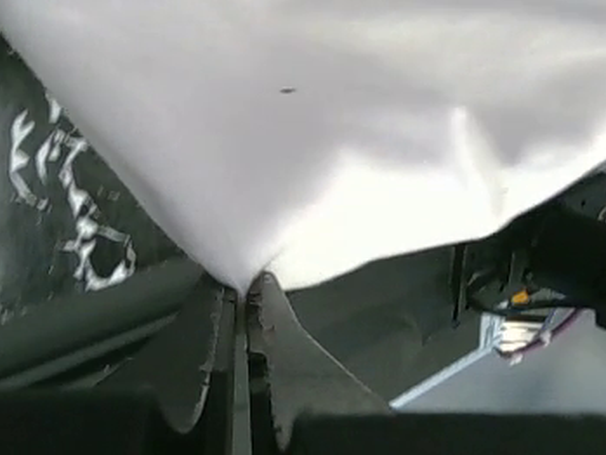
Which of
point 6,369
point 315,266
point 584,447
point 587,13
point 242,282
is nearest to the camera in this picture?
point 584,447

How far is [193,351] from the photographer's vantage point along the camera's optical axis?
93mm

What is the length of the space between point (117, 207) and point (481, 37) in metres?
0.167

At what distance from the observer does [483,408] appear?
1.881 feet

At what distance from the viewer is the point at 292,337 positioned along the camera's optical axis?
100mm

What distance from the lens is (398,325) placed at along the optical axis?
45.7cm

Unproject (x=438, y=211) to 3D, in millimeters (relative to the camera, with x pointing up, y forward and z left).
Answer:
(4, 176, -34)

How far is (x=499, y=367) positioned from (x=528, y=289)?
7.5cm

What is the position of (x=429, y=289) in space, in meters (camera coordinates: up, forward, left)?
(-0.041, 0.468, -0.085)

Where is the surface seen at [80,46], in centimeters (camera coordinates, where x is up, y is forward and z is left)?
(4.4, 15.8, 5.3)

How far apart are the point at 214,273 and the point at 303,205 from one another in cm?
2.5

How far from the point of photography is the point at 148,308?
0.325 meters

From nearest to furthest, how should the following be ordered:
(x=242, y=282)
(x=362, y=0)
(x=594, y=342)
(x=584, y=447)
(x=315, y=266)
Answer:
(x=584, y=447) → (x=242, y=282) → (x=315, y=266) → (x=362, y=0) → (x=594, y=342)

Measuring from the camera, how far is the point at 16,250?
0.271 meters

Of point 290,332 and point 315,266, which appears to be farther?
point 315,266

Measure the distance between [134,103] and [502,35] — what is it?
0.134 metres

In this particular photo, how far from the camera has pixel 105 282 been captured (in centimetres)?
30.4

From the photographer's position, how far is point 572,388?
2.226 ft

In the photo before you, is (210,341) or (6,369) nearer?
(210,341)

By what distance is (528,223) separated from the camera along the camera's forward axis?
50.9 cm

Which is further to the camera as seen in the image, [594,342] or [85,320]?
[594,342]

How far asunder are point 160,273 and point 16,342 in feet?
0.237
